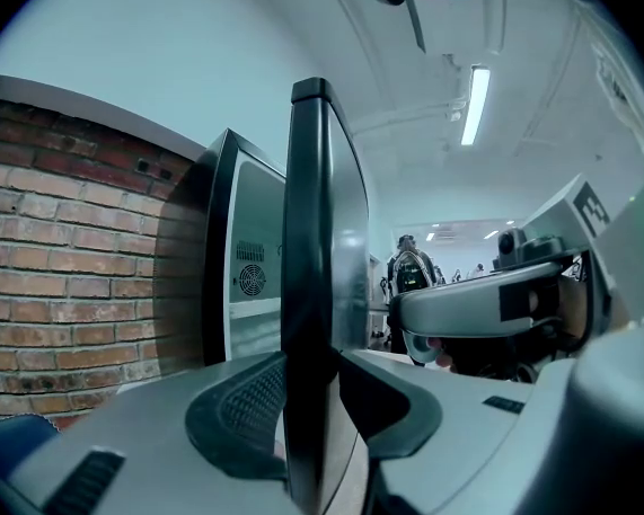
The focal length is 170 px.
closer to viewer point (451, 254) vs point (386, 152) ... point (386, 152)
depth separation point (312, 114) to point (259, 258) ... 0.33 metres
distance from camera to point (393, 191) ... 3.04 metres
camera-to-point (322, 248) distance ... 0.10 metres
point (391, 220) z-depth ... 3.08 metres
